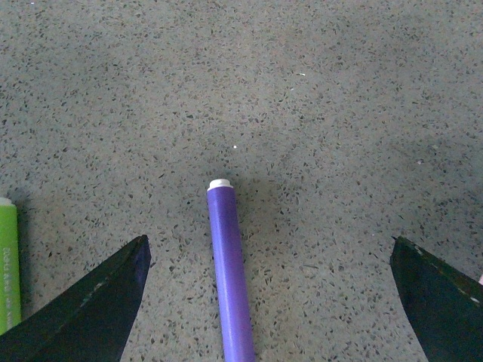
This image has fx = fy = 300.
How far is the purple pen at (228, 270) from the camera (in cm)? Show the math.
Actual span: about 1.4 cm
Edge pixels: (216, 272), (243, 269)
Apparent span = sqrt((243 - 216)^2 + (272 - 269)^2) = 27 px
Distance from the camera = focal length * actual span / apparent span = 300 * 1.4 / 27 = 15.6 cm
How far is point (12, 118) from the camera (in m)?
0.191
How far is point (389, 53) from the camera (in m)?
0.211
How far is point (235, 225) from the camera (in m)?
0.164
